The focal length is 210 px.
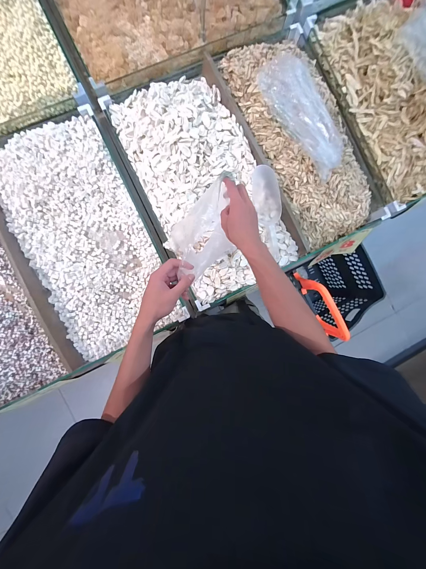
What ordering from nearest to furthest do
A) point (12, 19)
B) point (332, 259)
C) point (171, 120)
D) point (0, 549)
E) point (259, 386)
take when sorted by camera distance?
point (0, 549) → point (259, 386) → point (171, 120) → point (12, 19) → point (332, 259)

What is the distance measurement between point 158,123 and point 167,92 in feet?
0.476

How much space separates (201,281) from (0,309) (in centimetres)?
67.1

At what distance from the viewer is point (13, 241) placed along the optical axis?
0.660m

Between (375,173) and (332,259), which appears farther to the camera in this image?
(332,259)

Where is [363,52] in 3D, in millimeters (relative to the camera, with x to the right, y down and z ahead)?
(559, -861, 789)

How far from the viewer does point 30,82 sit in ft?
2.391

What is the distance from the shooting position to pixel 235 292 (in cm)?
73.4

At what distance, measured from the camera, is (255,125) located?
2.383 ft

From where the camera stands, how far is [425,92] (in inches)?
27.98

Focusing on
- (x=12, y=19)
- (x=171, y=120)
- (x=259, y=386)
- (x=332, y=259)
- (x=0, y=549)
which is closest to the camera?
(x=0, y=549)

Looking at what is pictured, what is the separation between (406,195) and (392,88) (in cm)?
37.4

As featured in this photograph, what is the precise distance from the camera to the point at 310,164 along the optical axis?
2.375 feet

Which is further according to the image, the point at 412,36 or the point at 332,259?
the point at 332,259

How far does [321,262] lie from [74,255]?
1.513 meters

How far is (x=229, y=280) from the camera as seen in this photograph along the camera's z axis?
28.28 inches

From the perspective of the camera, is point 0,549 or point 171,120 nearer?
point 0,549

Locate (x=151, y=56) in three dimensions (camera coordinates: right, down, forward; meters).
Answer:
(-0.223, -0.823, 0.769)

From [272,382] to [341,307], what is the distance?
113.6 cm

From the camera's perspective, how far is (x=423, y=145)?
0.761 m

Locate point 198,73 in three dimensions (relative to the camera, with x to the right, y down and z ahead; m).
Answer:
(-0.053, -0.773, 0.781)

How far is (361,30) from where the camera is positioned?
799mm

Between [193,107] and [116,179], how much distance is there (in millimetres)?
338
